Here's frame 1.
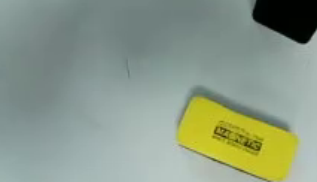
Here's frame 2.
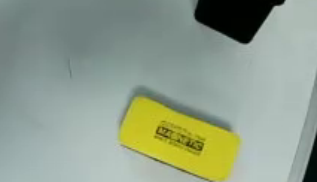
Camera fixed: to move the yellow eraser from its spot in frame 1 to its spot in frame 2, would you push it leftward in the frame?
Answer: yes
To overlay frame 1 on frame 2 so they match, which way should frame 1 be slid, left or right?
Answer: left
